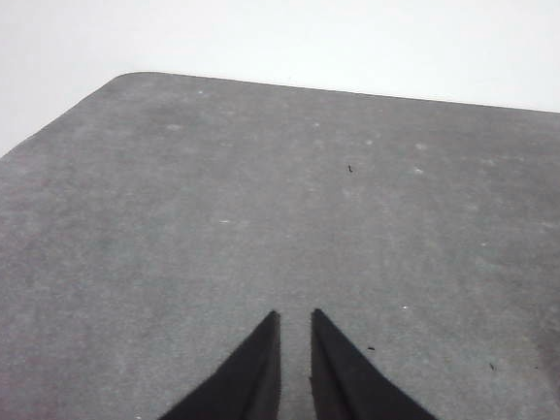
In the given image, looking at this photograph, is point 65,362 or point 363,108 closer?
point 65,362

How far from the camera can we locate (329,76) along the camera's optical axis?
2.271 ft

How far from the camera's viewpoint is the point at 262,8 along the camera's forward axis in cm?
64.7

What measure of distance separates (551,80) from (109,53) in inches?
26.91

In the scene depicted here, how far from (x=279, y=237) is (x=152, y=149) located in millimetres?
201

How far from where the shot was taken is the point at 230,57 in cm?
68.7

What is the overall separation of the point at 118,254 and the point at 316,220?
162 millimetres

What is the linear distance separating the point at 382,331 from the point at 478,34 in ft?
1.80

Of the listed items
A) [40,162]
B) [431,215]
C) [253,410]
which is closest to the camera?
[253,410]

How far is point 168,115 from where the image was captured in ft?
1.86

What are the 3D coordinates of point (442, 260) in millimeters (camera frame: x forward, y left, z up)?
(348, -130, -40)

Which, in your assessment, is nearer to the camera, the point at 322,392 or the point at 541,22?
the point at 322,392

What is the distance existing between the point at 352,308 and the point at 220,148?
0.877ft

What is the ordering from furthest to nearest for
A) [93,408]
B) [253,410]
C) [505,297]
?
[505,297], [93,408], [253,410]

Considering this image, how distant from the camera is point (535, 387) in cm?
25.0

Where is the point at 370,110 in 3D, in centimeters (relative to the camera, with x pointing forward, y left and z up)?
(64.4, -13.2, 14.7)

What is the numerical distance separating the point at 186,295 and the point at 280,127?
31.8cm

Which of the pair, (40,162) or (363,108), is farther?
(363,108)

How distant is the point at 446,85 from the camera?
27.11 inches

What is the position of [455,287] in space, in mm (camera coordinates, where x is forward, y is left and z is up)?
(321, -130, -57)

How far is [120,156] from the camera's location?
461mm

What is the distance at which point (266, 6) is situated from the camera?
64.6 centimetres

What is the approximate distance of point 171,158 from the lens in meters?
0.47
